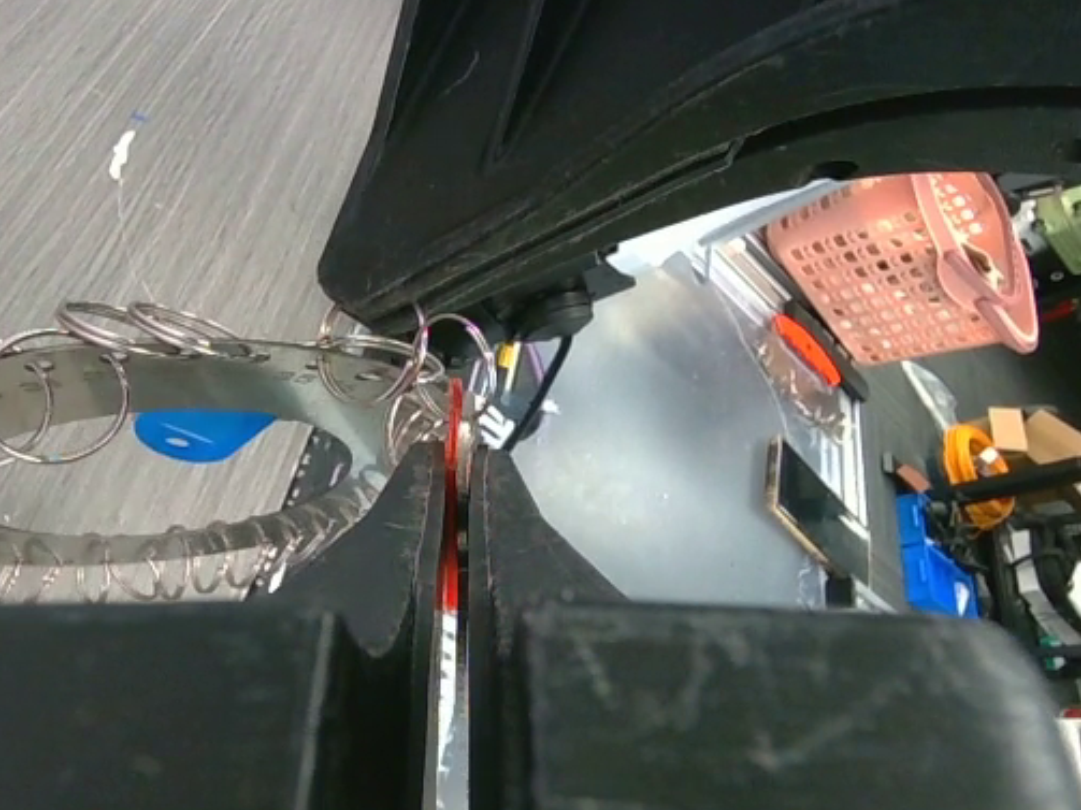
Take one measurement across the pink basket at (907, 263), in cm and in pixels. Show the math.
Actual span ≈ 25.2 cm
Edge pixels: (794, 277), (1024, 258)
Span in the image = √((1024 − 794)² + (277 − 258)²) = 231 px
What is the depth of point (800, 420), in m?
0.824
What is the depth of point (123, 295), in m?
0.398
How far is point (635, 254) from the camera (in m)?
0.407
